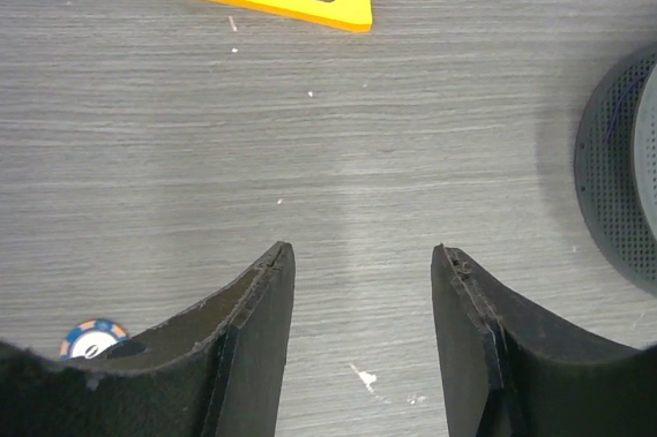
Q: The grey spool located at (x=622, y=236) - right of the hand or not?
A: Yes
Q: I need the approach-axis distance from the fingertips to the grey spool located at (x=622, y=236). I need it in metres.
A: 0.116 m
